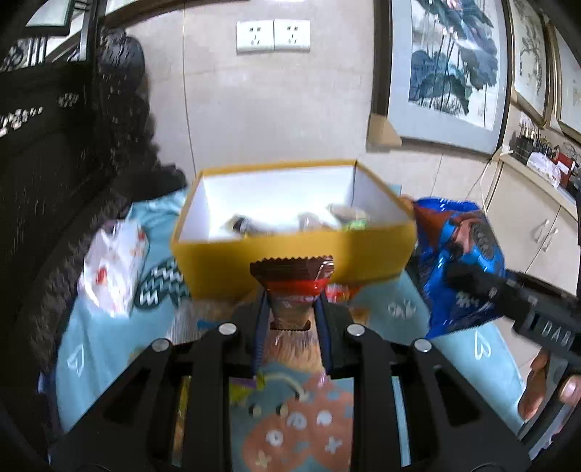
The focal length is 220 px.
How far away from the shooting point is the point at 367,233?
25.4cm

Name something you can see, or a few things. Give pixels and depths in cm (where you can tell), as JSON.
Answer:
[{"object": "blue cookie bag", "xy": [468, 236], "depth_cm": 11.5}, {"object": "open yellow box", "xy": [293, 254]}, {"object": "white snack pouch", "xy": [112, 265], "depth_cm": 26.7}]

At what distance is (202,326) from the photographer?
230 mm

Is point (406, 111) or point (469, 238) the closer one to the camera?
point (469, 238)

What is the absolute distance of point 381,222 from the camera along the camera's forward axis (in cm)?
37.8

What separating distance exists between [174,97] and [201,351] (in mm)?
563

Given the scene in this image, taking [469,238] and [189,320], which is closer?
[469,238]

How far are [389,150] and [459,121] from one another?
0.999 ft

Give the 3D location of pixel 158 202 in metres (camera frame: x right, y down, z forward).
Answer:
(-0.297, -0.065, 0.438)

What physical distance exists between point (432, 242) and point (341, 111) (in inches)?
19.40

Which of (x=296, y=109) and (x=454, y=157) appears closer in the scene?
(x=296, y=109)

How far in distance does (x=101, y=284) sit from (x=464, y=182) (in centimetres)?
115.5

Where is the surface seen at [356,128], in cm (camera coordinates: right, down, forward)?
(18.0, -27.9, 54.0)

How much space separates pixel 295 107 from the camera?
0.487 meters

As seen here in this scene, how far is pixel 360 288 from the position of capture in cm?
32.7

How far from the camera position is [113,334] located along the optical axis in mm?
232

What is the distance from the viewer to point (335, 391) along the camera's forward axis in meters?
0.203

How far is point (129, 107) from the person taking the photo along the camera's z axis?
1.099 feet
